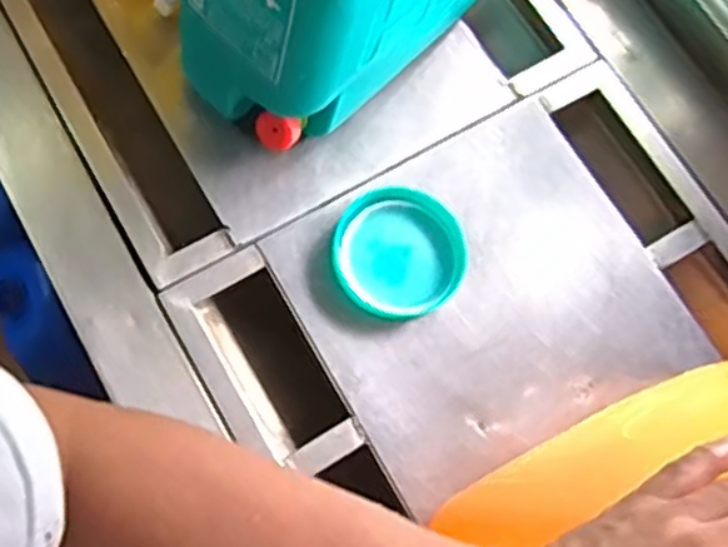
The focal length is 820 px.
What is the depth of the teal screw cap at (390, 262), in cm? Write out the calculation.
Endpoints: (329, 254), (468, 254)
Real size ≈ 13.3 cm
Apparent size = 468 − 329 = 139 px
Distance = focal length × real size ÷ apparent size = 820 × 13.3 ÷ 139 = 78.5 cm
